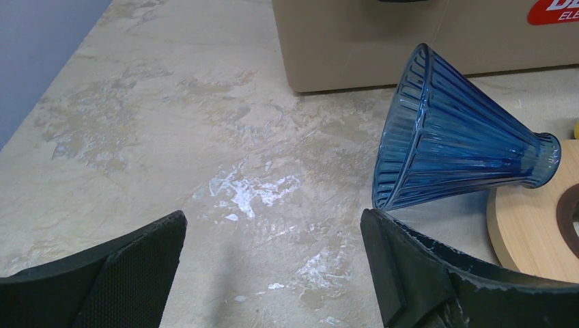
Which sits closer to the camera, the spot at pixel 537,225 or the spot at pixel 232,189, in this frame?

The spot at pixel 537,225

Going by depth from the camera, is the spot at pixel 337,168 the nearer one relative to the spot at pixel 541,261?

No

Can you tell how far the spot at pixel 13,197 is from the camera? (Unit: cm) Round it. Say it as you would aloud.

Twenty-three centimetres

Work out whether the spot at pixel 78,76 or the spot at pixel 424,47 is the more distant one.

The spot at pixel 78,76

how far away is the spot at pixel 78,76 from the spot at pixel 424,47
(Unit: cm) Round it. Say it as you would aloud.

Thirty-two centimetres

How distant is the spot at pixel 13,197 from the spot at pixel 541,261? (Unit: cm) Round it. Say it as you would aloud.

Thirty-six centimetres

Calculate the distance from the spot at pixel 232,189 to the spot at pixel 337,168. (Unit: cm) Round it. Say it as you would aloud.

Eight centimetres

